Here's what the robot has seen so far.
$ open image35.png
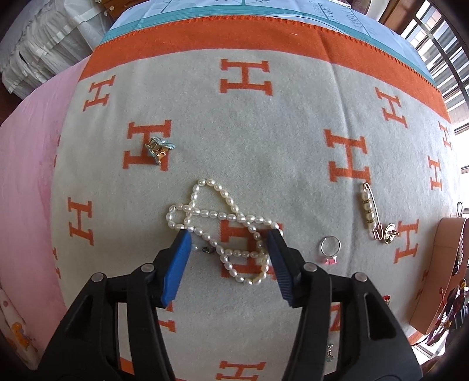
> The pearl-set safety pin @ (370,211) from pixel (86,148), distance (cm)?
27.9 cm
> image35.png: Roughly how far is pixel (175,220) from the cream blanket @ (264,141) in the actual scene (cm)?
9.0 cm
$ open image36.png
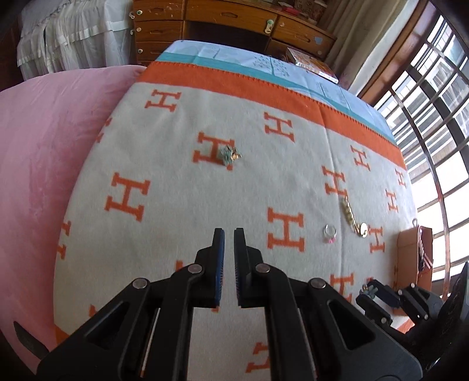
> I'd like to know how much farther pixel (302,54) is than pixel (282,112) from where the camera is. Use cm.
40.4 cm
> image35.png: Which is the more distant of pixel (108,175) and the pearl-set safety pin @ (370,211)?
pixel (108,175)
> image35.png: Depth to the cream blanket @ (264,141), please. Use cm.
13.2 cm
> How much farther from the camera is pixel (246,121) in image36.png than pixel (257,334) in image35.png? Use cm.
12.3 cm
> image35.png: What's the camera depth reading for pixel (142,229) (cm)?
13.2 cm
